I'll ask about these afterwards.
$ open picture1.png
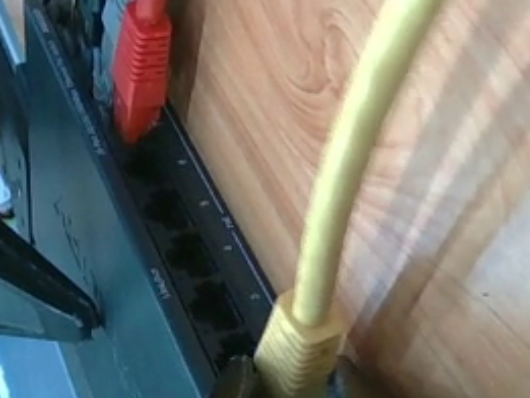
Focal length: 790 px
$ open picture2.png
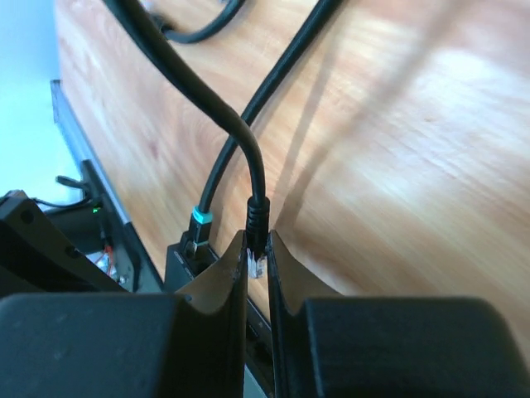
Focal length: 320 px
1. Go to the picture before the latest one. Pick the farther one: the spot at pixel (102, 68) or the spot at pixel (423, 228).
The spot at pixel (102, 68).
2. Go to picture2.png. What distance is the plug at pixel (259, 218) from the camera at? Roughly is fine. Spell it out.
Thirteen centimetres.
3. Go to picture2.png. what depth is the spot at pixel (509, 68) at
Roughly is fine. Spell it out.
Seven centimetres.
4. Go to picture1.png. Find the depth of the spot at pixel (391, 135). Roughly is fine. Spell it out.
Twelve centimetres.
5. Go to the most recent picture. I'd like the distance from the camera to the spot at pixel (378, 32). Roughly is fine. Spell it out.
Ten centimetres.
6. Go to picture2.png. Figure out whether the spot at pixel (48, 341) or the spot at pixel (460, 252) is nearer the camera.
The spot at pixel (48, 341).
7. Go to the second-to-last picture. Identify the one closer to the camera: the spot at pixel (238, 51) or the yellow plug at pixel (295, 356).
The yellow plug at pixel (295, 356).
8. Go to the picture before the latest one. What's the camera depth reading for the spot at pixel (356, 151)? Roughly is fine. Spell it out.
Ten centimetres.
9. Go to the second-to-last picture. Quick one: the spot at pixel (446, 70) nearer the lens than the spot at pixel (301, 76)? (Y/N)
Y.
